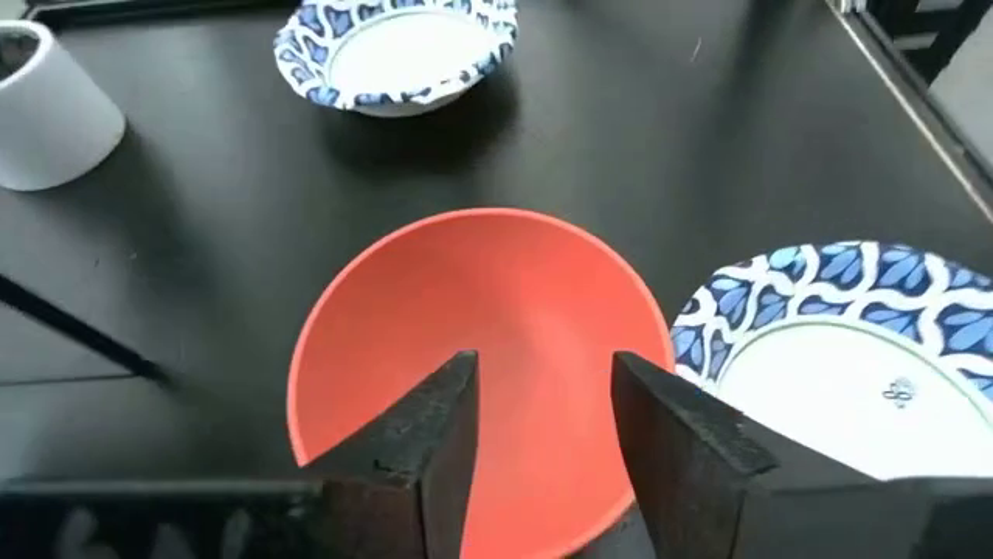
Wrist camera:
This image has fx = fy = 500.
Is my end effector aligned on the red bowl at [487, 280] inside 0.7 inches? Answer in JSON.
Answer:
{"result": false}
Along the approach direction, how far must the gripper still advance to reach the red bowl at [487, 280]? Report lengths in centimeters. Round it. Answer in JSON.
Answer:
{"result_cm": 14}
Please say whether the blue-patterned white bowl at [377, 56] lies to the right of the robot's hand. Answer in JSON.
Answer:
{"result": false}
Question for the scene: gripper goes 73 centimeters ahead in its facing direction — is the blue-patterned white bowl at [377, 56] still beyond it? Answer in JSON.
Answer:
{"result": false}
